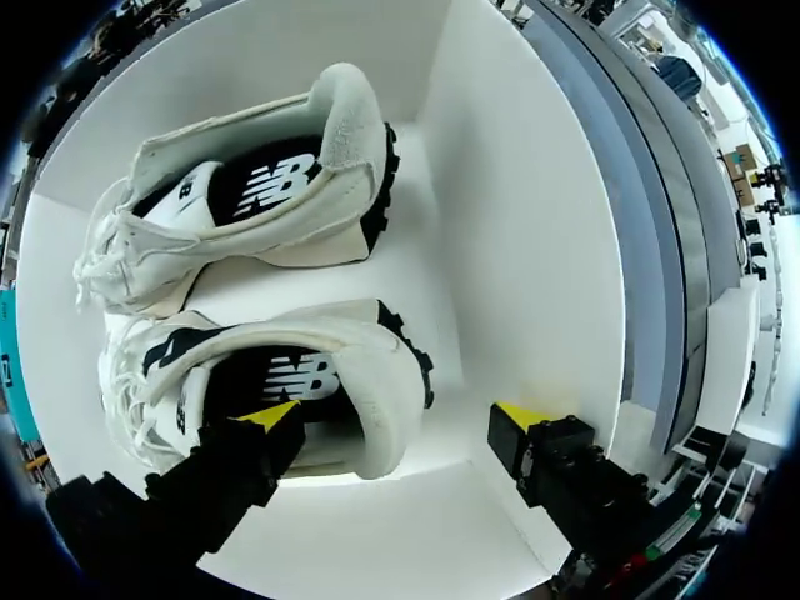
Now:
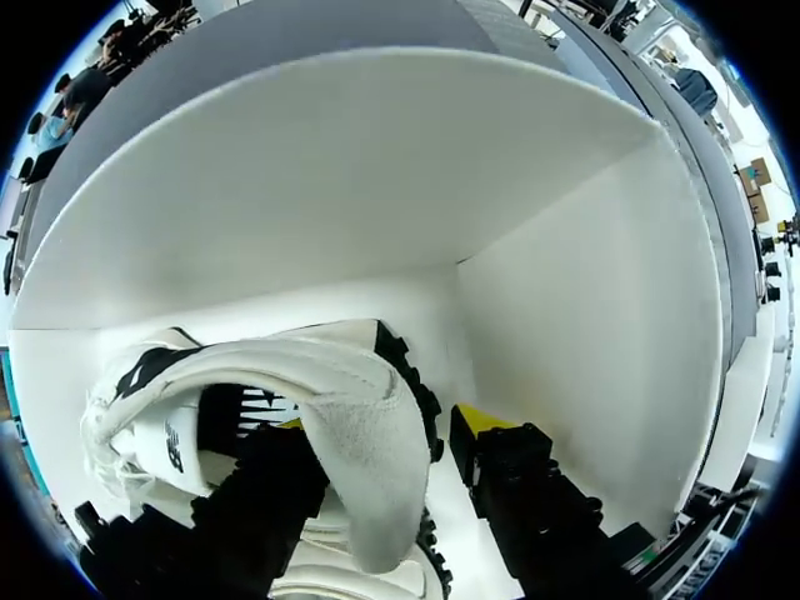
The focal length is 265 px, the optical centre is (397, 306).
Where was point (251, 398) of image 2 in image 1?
[258, 176]
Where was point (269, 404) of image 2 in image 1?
[271, 176]
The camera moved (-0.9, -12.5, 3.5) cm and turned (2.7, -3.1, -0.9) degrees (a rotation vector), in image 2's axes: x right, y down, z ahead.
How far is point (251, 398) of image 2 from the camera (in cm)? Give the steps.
Same point in image 1: (258, 176)
Lens distortion: too large to triangulate
Depth by eye ≈ 11.2 cm
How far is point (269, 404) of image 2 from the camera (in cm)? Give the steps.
Same point in image 1: (271, 176)
Lens distortion: too large to triangulate
Depth by eye ≈ 11.2 cm
